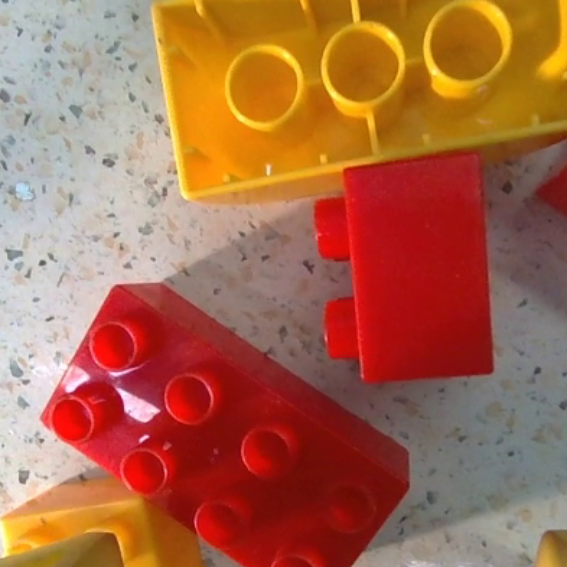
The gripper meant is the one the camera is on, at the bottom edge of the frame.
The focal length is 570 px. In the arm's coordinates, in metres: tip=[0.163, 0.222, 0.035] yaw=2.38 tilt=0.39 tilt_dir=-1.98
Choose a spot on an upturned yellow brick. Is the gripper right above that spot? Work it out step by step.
Upturned yellow brick: at (368, 80)
Going straight down, the gripper lands at: (332, 546)
Error right in the image ≈ 0.006 m
Error up in the image ≈ 0.079 m
Image right, in the arm's axes = (cos(yaw), sin(yaw)) = (cos(2.38), sin(2.38)) = (-0.724, 0.690)
Image up, in the arm's axes = (-sin(yaw), cos(yaw)) = (-0.690, -0.724)
Move = error right × image right + error up × image up = 0.006 × (-0.724, 0.690) + 0.079 × (-0.690, -0.724) = (-0.059, -0.053) m
Target = tip + move = (0.163, 0.222) + (-0.059, -0.053) = (0.104, 0.169) m
Distance to move = √((-0.059)² + (-0.053)²) = 0.079 m
Lined up (within 0.02 m)? 0.079 ≥ 0.02, so no
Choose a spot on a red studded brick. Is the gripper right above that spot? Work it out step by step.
Red studded brick: at (224, 440)
Going straight down, the gripper lands at: (332, 546)
Error right in the image ≈ -0.019 m
Error up in the image ≈ 0.019 m
Image right, in the arm's axes = (cos(yaw), sin(yaw)) = (cos(2.38), sin(2.38)) = (-0.724, 0.690)
Image up, in the arm's axes = (-sin(yaw), cos(yaw)) = (-0.690, -0.724)
Move = error right × image right + error up × image up = -0.019 × (-0.724, 0.690) + 0.019 × (-0.690, -0.724) = (0.001, -0.027) m
Target = tip + move = (0.163, 0.222) + (0.001, -0.027) = (0.164, 0.195) m
Distance to move = √(0.001² + (-0.027)²) = 0.027 m
Lined up (within 0.02 m)? 0.027 ≥ 0.02, so no
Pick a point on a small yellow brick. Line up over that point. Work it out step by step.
Small yellow brick: at (146, 554)
Going straight down, the gripper lands at: (332, 546)
Error right in the image ≈ -0.036 m
Error up in the image ≈ -0.004 m
Image right, in the arm's axes = (cos(yaw), sin(yaw)) = (cos(2.38), sin(2.38)) = (-0.724, 0.690)
Image up, in the arm's axes = (-sin(yaw), cos(yaw)) = (-0.690, -0.724)
Move = error right × image right + error up × image up = -0.036 × (-0.724, 0.690) + (-0.004) × (-0.690, -0.724) = (0.029, -0.022) m
Target = tip + move = (0.163, 0.222) + (0.029, -0.022) = (0.192, 0.200) m
Distance to move = √(0.029² + (-0.022)²) = 0.036 m
Already lined up (within 0.02 m)? 0.036 ≥ 0.02, so no
